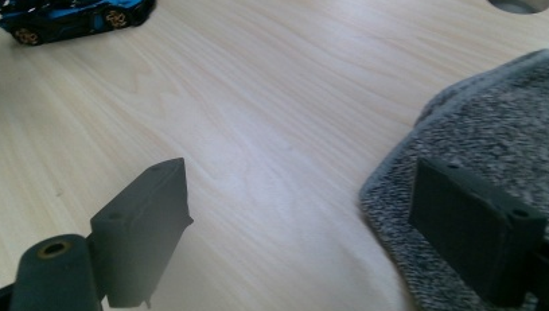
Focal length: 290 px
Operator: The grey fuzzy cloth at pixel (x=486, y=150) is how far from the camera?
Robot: roughly 141 millimetres
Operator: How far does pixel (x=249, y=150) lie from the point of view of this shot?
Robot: roughly 201 millimetres
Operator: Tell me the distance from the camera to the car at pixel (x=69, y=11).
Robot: roughly 267 millimetres
